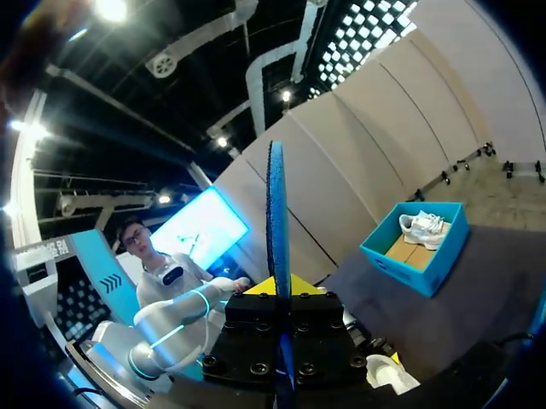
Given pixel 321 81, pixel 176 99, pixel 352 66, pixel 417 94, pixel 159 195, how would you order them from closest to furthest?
pixel 417 94, pixel 176 99, pixel 352 66, pixel 321 81, pixel 159 195

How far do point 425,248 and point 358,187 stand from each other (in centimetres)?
135.2

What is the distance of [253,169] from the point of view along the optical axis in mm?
1905

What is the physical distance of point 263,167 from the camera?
6.188ft

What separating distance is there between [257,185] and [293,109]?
3.033 ft

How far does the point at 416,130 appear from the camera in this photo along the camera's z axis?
1.685m

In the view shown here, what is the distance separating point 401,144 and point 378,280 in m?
1.989

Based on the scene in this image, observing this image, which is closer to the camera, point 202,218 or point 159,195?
point 202,218

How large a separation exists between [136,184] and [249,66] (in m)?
4.737

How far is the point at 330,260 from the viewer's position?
2033mm

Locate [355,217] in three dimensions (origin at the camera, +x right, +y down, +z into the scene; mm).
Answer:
(769, 90, 1876)

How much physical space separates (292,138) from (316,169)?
0.421 meters

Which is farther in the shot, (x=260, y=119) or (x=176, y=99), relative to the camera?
(x=260, y=119)

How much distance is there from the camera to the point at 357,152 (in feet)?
6.132

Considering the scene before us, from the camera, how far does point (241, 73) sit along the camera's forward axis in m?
3.768

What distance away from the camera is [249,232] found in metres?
2.061

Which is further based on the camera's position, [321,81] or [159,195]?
[159,195]

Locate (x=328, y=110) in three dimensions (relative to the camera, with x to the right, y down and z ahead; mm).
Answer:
(510, -1163, 1836)

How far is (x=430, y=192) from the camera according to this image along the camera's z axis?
1.898 m

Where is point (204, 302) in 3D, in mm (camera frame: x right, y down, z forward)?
(-271, 310, 501)

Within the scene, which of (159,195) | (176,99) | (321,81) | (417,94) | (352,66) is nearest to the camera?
(417,94)

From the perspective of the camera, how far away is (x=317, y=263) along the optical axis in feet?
6.776

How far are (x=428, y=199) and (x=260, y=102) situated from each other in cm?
518.8
